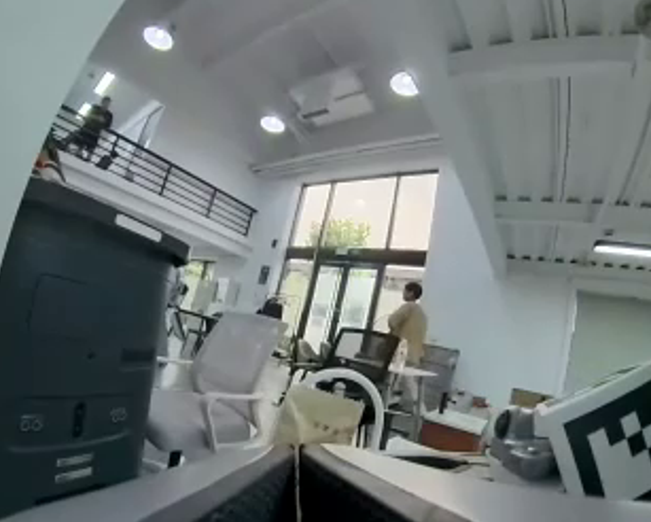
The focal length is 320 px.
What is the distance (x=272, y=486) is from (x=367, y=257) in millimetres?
5484

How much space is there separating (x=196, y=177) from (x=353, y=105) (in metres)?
3.213

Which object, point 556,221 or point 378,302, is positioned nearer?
point 556,221

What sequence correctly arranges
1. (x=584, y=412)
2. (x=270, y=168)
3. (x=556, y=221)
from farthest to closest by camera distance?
(x=270, y=168) → (x=556, y=221) → (x=584, y=412)

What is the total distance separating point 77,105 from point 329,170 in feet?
15.805

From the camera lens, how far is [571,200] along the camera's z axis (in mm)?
2647

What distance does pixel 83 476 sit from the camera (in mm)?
522

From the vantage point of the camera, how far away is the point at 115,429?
0.623 meters

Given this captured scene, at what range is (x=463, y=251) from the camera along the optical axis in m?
4.691

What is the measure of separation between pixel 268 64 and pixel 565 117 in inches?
183.98

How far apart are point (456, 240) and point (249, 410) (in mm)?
4393

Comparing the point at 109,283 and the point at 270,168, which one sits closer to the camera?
the point at 109,283

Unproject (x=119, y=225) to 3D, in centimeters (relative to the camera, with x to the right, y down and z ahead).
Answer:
(-40.5, -7.6, 56.3)

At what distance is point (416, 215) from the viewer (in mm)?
5280

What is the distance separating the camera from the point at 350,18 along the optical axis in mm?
3749

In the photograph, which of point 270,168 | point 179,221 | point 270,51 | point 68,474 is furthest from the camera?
point 270,168

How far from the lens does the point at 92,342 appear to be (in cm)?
56.7

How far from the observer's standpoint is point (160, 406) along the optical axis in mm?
955

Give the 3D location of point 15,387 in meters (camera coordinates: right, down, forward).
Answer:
(-0.563, 0.221, 0.406)

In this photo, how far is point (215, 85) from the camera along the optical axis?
19.086 feet

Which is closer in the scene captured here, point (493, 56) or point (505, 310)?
point (493, 56)

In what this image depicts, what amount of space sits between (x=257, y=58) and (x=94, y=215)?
5501 millimetres

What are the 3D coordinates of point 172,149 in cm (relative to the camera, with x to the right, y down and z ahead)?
(-278.5, -211.0, 543.5)
